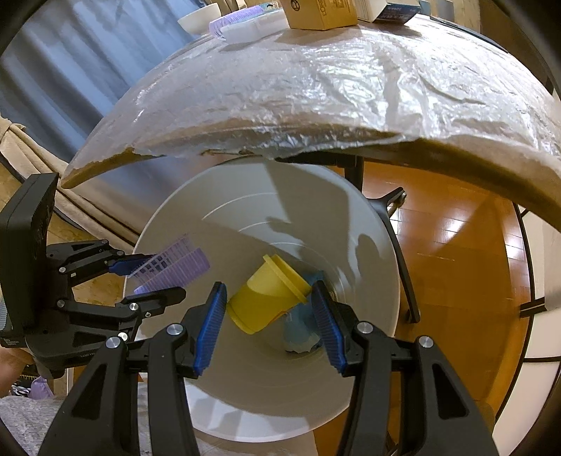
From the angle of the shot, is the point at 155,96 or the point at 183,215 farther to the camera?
the point at 183,215

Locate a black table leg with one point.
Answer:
[403, 263]

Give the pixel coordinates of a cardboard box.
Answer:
(320, 13)

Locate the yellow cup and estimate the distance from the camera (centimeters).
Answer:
(267, 298), 10.7 centimeters

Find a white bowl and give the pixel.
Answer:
(200, 19)

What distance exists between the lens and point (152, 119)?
0.116 metres

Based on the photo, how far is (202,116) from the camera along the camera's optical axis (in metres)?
0.090

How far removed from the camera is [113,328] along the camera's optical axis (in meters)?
0.096

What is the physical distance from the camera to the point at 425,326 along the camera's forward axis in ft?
2.543

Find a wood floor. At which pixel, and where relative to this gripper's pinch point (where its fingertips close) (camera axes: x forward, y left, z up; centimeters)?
(456, 263), offset (69.1, -97.1, -10.1)

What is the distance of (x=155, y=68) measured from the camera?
10.17 inches

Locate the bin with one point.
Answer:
(244, 216)

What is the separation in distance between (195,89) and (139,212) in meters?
0.824

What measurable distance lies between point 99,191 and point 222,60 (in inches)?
29.45

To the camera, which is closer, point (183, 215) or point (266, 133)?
point (266, 133)

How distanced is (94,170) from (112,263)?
0.295 ft

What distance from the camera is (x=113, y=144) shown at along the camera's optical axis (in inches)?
5.14

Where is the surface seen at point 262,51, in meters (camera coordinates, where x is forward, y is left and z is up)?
(0.114, 0.007, 0.135)

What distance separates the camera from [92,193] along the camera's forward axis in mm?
569

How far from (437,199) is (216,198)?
4.276ft

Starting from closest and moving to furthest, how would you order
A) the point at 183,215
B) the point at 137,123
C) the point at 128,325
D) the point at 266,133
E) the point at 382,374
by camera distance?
the point at 382,374, the point at 266,133, the point at 128,325, the point at 137,123, the point at 183,215

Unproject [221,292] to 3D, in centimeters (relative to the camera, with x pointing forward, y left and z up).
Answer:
(10.7, 2.6, -2.8)

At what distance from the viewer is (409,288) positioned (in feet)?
2.443
